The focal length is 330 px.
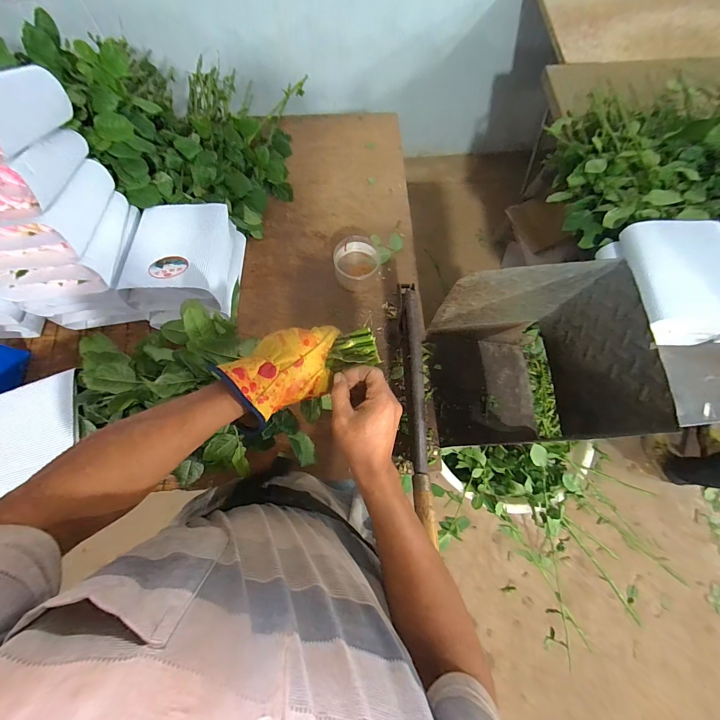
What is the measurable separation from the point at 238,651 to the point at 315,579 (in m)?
0.09

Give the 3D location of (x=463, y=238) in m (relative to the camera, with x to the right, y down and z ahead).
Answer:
(0.495, -0.580, 1.575)

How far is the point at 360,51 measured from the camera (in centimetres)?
113.3

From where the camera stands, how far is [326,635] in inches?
8.96

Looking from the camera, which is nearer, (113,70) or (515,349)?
(113,70)

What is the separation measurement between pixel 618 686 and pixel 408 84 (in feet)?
7.55

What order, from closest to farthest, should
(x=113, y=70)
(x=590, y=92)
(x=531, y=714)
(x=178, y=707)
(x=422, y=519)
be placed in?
(x=178, y=707) < (x=422, y=519) < (x=113, y=70) < (x=590, y=92) < (x=531, y=714)

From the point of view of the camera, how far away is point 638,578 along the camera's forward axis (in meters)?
1.25

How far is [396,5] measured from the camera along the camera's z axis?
103.3 cm

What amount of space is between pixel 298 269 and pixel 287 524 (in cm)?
55.5

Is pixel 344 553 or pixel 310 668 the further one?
pixel 344 553

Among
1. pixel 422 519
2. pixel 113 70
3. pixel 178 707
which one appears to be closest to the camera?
pixel 178 707

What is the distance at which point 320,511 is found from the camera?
0.43 metres

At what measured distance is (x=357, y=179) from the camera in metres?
0.79

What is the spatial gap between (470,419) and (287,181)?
688mm

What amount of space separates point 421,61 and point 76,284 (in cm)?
132.2

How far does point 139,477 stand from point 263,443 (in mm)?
210

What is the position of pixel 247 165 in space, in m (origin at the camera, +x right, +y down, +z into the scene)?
(-0.263, -0.452, 0.762)

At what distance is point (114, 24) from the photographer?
2.960ft

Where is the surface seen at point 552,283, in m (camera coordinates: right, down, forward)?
(0.322, -0.128, 0.553)

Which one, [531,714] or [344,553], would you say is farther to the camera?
[531,714]

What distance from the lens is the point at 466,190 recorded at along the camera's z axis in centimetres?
152.1

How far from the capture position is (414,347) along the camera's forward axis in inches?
21.11
